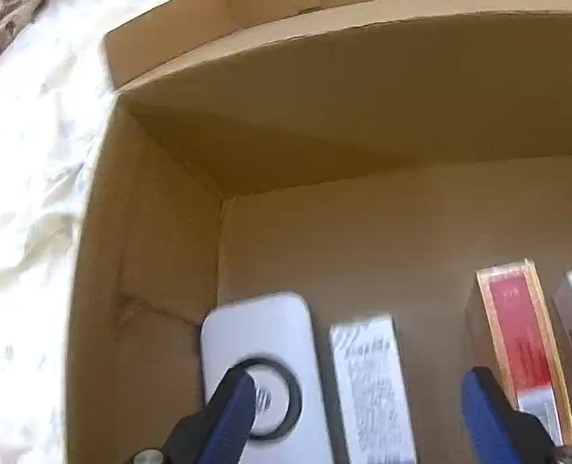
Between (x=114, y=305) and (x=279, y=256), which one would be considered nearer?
(x=114, y=305)

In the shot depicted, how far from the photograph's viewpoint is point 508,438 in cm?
7.1

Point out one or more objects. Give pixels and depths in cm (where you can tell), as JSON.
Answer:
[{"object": "dark ring", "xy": [266, 399]}, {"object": "red-faced box", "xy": [519, 342]}, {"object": "small white printed carton", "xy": [374, 399], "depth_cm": 16.3}]

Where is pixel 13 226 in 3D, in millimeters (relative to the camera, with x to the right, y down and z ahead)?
(-253, -10, 325)

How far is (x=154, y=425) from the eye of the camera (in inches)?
6.61

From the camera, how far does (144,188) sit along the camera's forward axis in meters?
0.194

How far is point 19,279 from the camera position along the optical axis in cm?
29.6

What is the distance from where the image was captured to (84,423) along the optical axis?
13.6cm

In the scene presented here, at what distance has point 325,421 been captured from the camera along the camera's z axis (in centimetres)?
17.0

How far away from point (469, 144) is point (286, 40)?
0.338 ft

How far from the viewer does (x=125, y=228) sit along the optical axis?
18.0 cm

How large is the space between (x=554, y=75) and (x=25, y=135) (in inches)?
18.11

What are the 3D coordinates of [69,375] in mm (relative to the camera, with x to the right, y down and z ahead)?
(-85, 52, 137)

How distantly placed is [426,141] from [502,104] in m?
0.043

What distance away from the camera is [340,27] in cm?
13.8

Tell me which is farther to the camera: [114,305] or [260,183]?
[260,183]

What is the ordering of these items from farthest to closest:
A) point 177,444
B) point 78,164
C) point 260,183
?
point 78,164, point 260,183, point 177,444

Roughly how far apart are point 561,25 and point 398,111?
0.079 metres
